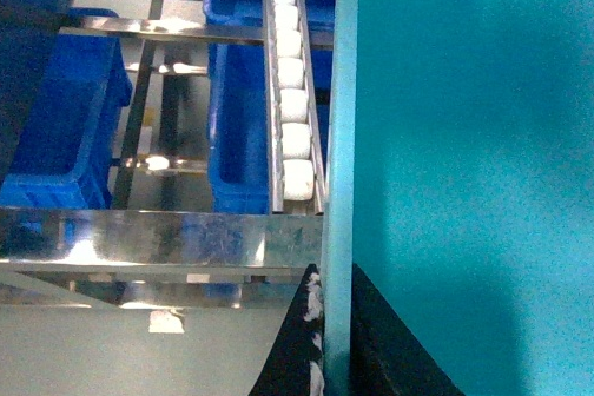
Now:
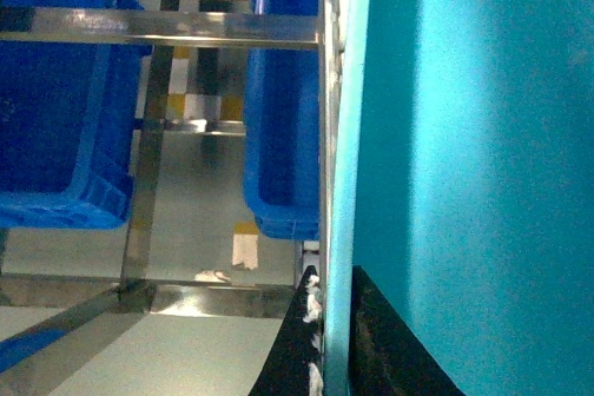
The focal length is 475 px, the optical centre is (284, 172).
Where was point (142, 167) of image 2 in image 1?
[117, 191]
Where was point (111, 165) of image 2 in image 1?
[99, 171]
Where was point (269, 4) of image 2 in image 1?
[225, 61]
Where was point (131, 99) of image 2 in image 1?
[114, 131]
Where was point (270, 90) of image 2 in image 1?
[226, 120]
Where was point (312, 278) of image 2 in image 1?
on the gripper
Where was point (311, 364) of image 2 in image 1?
on the gripper
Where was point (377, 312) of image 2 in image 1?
on the gripper
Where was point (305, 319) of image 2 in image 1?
on the gripper
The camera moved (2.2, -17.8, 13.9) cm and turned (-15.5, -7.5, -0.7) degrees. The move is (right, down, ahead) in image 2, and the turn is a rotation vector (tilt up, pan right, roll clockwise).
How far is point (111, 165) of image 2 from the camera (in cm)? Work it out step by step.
In image 1: (99, 171)
Lens distortion: small
Without the rotation = (99, 171) rotated by (15.5, 7.5, 0.7) degrees = (163, 40)
Parallax in y = 40 - 165 = -125 px
Pixels from centre = 40 - 172 = -132 px
Depth = (focal length * move down - pixels from centre * move ahead) / parallax = (475 * (-17.8) - (-132) * 13.9) / (-125) = (-8455 - (-1834.8)) / (-125) = -6620.2 / (-125) = 53.0 cm
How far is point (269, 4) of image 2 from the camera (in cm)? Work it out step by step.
In image 1: (225, 61)
Lens distortion: small
Without the rotation = (225, 61) rotated by (15.5, 7.5, 0.7) degrees = (287, -87)
Parallax in y = -87 - 4 = -91 px
Pixels from centre = -87 - 172 = -259 px
Depth = (focal length * move down - pixels from centre * move ahead) / parallax = (475 * (-17.8) - (-259) * 13.9) / (-91) = (-8455 - (-3600.1)) / (-91) = -4854.9 / (-91) = 53.4 cm
